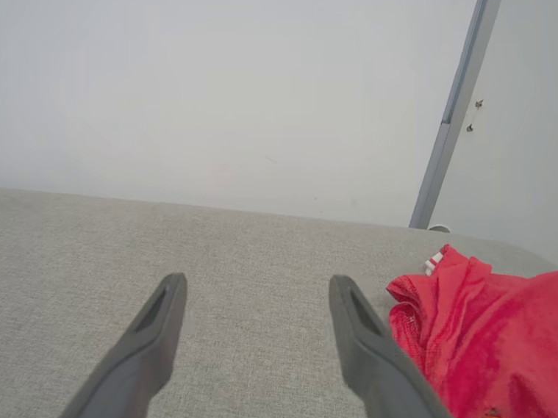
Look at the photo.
1. please estimate depth for the point at x=553, y=242
0.716 m
2. Find the distance between the point at x=349, y=213 and the point at x=275, y=179.
0.140 m
3. Between the point at x=215, y=402 and the point at x=553, y=242, what's the distance?
0.756 m
4. What's the additional depth of the point at x=275, y=179 compared with the point at x=215, y=402?
0.392 m
5. Depth to the point at x=31, y=275, please.
0.296 m
6. When you look at this picture and think about how far things are from the camera, which would you say is nearer, the point at x=392, y=416 or the point at x=345, y=143?
The point at x=392, y=416
7. How far is the point at x=349, y=213 from me, looking through this camera?
0.630 m
8. How far off is the point at x=345, y=143 from the point at x=31, y=275?
0.452 m
